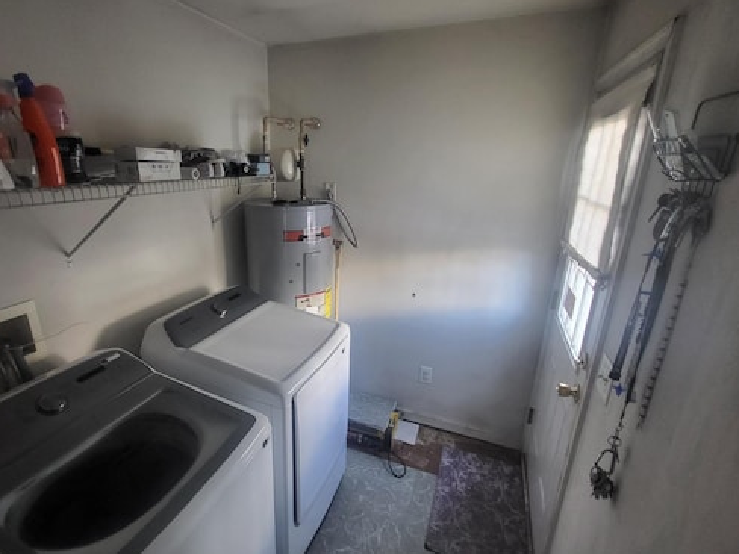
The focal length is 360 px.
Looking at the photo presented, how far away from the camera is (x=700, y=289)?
2.65 ft

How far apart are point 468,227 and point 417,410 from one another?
1358 mm

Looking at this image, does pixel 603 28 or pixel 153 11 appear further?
pixel 603 28

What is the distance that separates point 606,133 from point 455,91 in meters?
0.82

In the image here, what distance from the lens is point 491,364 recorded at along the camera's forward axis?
2419 millimetres

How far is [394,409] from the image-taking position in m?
2.53

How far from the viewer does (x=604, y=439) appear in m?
1.16

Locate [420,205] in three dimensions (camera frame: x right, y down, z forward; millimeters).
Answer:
(288, -444, 2290)

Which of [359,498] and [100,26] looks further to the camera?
[359,498]

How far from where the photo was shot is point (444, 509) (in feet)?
6.67

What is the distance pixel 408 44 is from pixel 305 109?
712 millimetres

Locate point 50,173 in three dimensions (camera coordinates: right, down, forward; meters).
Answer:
(-0.86, -0.28, 0.86)

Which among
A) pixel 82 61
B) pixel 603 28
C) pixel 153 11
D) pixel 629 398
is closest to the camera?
pixel 629 398

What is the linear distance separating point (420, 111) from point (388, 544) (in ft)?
7.75

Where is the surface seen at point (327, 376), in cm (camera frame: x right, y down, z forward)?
(-20, 45, 160)

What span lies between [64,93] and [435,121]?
70.2 inches

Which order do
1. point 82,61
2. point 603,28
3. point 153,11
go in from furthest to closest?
point 603,28 > point 153,11 > point 82,61

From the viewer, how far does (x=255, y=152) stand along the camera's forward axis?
234 cm

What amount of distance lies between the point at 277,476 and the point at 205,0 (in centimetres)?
217

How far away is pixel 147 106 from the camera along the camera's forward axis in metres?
1.53

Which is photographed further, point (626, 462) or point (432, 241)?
point (432, 241)

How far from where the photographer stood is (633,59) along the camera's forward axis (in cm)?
138

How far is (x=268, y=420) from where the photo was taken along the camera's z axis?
47.0 inches
